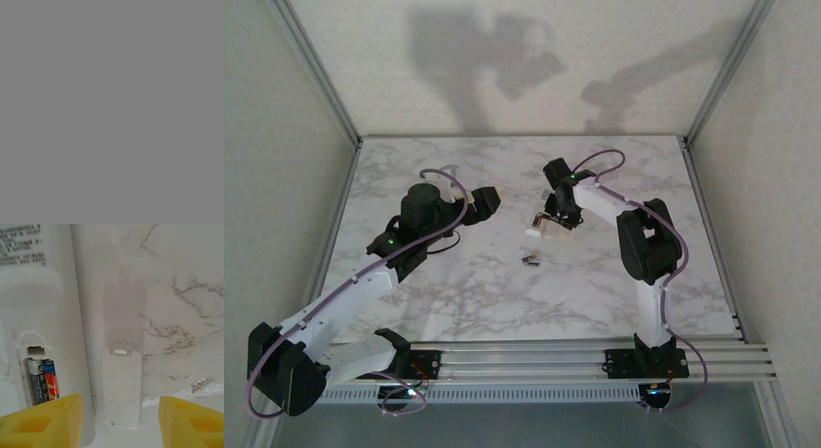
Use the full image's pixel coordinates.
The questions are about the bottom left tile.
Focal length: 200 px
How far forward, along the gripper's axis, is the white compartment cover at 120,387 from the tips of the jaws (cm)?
3.3

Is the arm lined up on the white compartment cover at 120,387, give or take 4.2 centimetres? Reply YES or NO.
YES.

